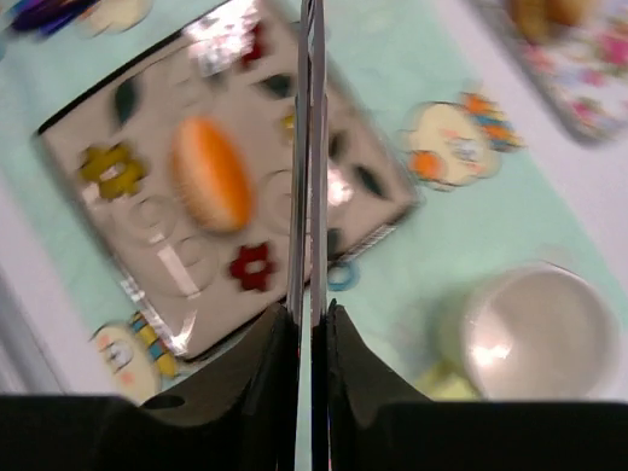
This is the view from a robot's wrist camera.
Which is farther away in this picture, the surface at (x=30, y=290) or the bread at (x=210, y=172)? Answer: The farther one is the surface at (x=30, y=290).
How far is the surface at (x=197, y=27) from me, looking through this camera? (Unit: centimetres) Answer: Roughly 37.0 cm.
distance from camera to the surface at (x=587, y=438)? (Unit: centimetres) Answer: It's about 3.1 cm away.
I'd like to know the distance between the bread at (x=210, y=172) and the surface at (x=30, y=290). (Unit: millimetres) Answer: approx 178 mm
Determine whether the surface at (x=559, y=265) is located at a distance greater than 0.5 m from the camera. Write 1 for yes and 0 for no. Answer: 0
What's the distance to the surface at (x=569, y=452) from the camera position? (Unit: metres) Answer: Somewhere near 0.031 m.
